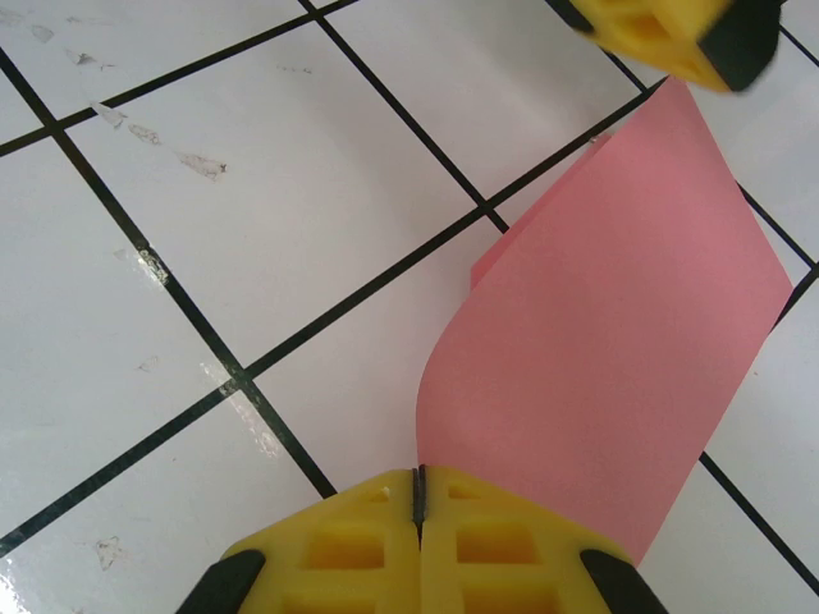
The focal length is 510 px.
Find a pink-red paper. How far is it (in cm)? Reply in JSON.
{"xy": [584, 374], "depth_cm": 15.1}
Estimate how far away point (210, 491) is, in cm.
13.3
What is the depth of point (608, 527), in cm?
14.4
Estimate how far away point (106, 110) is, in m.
0.16
